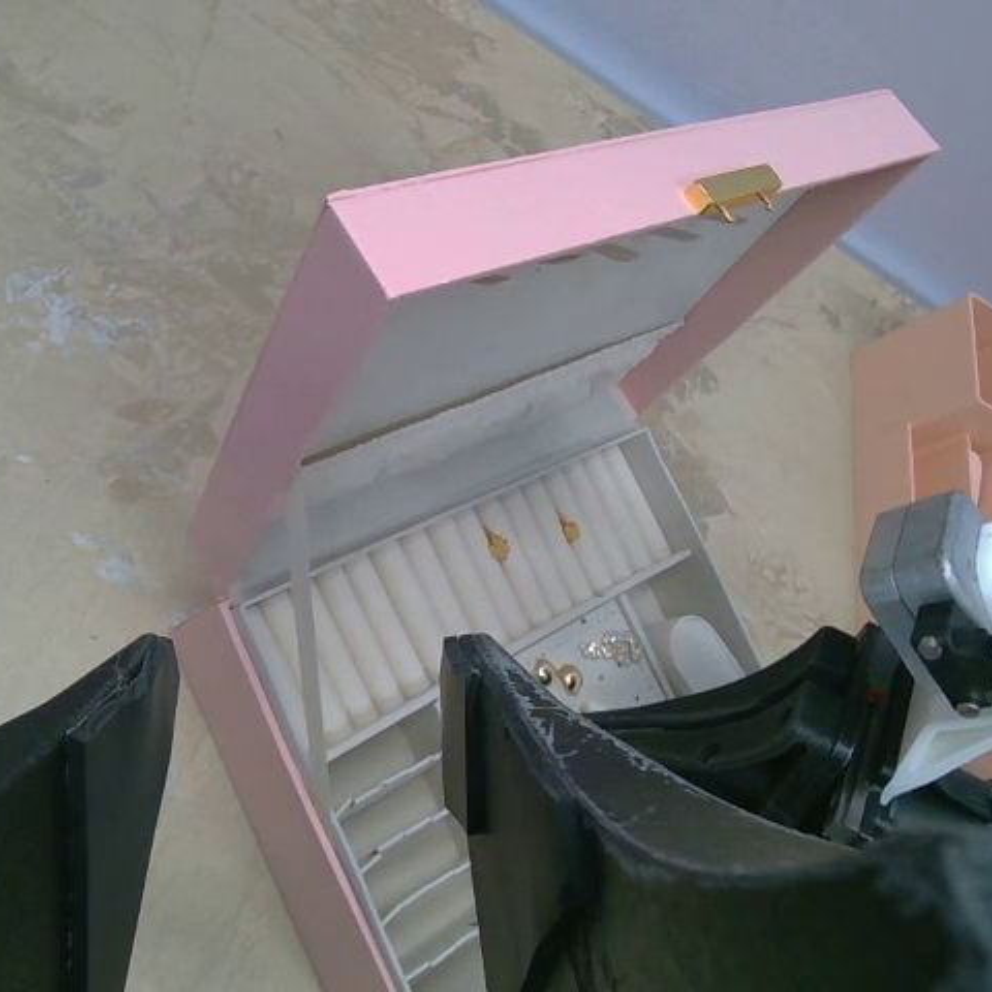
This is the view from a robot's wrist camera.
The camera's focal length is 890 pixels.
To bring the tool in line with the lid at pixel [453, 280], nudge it right.
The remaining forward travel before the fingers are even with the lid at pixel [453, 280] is 7.6 cm.
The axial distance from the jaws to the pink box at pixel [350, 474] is 13.9 cm.
